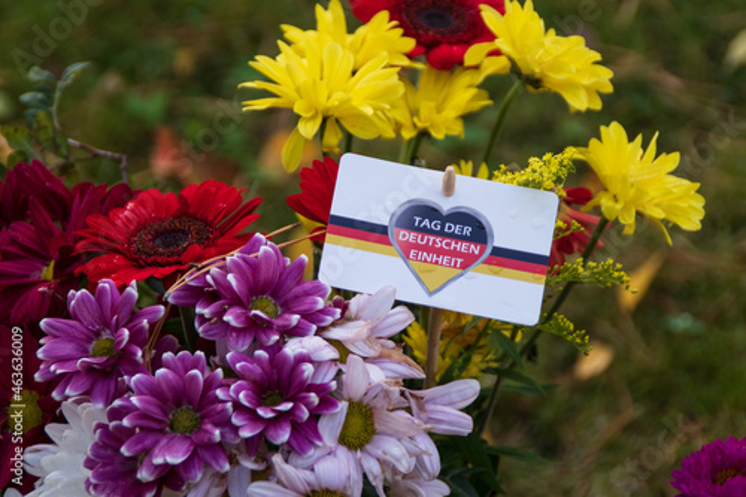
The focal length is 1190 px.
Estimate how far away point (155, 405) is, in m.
0.418
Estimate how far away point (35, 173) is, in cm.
51.0
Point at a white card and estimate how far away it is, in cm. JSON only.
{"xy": [439, 241], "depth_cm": 46.2}
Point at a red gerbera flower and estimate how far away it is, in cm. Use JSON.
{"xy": [166, 232], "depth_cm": 47.7}
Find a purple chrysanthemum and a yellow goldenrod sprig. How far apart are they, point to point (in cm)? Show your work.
Purple chrysanthemum: at (257, 299), depth ~ 44.8 cm
Yellow goldenrod sprig: at (590, 273), depth ~ 47.8 cm
Difference in the image plane ~ 13.1 cm
Depth difference = 47.8 - 44.8 = 3.0 cm
Distance = sqrt(difference in the image plane**2 + depth difference**2) = sqrt(13.1**2 + 3.0**2) = 13.4 cm
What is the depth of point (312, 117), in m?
0.502
